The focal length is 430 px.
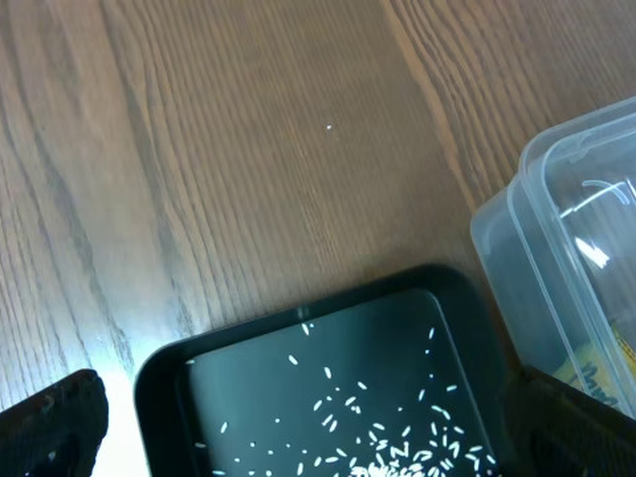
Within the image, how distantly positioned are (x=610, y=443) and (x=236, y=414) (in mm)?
223

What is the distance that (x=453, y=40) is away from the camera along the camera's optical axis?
0.304 m

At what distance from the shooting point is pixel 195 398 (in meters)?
0.252

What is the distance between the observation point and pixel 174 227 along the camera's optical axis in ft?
0.896

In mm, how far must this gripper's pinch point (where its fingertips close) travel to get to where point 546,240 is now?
137

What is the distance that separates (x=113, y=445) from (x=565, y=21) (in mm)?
410

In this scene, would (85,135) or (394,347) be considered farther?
(85,135)

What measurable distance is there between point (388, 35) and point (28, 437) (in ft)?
1.015

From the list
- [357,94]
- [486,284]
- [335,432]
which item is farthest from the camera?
[357,94]

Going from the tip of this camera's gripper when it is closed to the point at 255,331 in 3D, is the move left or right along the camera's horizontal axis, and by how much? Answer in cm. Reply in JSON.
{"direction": "left", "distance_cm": 3.3}

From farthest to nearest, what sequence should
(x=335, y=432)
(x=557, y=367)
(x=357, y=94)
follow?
1. (x=357, y=94)
2. (x=335, y=432)
3. (x=557, y=367)

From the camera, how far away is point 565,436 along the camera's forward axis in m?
0.070

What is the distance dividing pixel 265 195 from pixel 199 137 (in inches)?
2.39

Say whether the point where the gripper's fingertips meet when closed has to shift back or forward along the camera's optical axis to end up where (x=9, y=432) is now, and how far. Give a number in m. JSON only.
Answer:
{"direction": "back", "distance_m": 0.030}

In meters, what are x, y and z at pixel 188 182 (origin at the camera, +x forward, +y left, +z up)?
(0.279, 0.085, 0.037)

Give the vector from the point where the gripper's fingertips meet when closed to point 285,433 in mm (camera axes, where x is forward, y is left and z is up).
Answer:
(156, 15, -81)

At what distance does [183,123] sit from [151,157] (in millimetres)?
31

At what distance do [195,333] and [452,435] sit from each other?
16.5 cm

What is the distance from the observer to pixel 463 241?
0.910 feet

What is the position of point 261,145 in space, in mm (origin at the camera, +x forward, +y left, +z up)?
(285, 38, 62)

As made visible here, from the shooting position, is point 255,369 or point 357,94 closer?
point 255,369

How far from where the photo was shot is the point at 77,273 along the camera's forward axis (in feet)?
0.872

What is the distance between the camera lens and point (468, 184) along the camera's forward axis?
0.285m

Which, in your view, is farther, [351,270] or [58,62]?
[58,62]

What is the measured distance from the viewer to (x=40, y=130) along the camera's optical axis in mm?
282

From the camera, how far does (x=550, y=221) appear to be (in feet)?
0.591

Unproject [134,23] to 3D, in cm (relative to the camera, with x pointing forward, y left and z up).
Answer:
(30.0, 13.1, 15.3)
